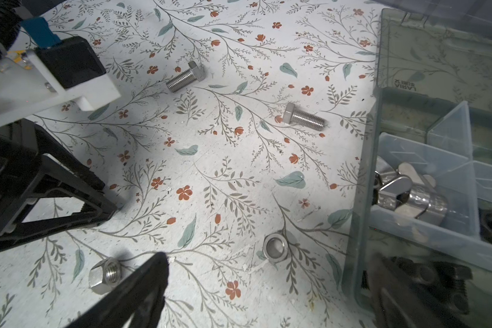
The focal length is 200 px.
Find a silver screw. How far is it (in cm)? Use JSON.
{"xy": [293, 115], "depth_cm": 24.4}
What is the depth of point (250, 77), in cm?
29.5
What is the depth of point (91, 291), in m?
0.19
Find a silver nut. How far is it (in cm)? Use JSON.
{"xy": [104, 275], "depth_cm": 17.3}
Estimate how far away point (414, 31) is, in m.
0.33
